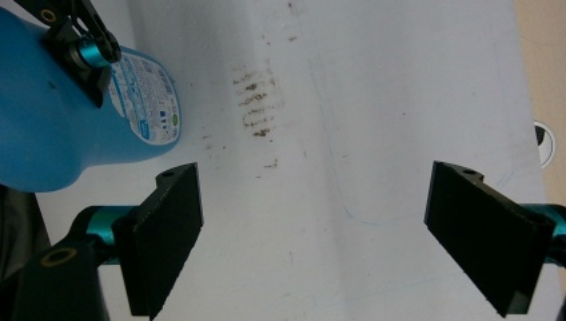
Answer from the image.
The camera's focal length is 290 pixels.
Q1. Ranking the surface at column 331, row 48 and the surface at column 50, row 126 by distance from the camera, which comes out farther?
A1. the surface at column 331, row 48

Q2. In this picture, how far from the camera is the surface at column 68, row 199?
A2. 11.6 inches

Q3. Can you tell how far the surface at column 366, row 149 is from the camera?
A3. 11.3 inches

Q4. Depth reading at the surface at column 387, row 274?
A4. 11.7 inches

